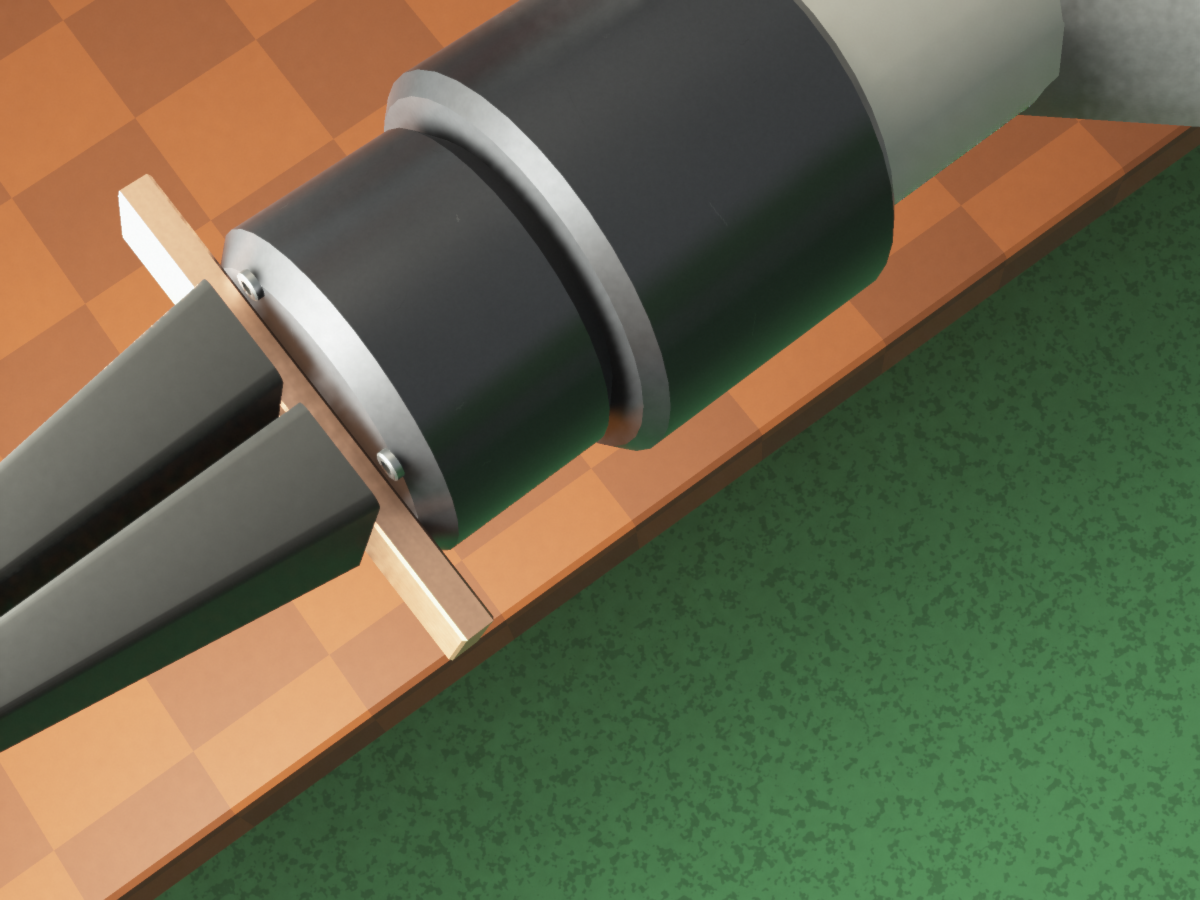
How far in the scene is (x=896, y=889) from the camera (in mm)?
1238

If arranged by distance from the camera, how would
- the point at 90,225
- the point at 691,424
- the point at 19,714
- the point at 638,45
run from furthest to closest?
the point at 90,225 > the point at 691,424 > the point at 638,45 > the point at 19,714

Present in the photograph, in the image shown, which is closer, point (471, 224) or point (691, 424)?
point (471, 224)

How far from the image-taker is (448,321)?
275mm

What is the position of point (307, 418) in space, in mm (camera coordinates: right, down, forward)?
(-42, -5, 275)

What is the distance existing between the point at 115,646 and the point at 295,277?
0.058 m

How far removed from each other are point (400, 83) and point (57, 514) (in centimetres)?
8.8

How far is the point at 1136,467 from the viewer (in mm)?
1323

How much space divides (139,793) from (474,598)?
0.376 metres

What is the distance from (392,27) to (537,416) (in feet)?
1.527

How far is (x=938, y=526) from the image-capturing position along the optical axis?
1.319 metres

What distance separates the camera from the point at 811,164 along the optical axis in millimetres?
292

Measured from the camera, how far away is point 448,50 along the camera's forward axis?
299 millimetres

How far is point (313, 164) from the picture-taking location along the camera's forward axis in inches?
27.62

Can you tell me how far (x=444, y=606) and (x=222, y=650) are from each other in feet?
1.225

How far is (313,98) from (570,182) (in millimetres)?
455

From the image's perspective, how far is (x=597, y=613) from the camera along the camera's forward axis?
1.315 m

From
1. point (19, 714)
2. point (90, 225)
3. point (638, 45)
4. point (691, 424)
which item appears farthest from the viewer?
point (90, 225)

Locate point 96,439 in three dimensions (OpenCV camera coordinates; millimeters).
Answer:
(-72, -2, 272)

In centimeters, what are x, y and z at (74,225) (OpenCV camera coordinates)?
(-19.3, -8.2, 70.0)

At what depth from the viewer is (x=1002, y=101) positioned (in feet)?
1.073

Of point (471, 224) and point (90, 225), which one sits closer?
point (471, 224)

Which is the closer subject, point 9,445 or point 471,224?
point 471,224
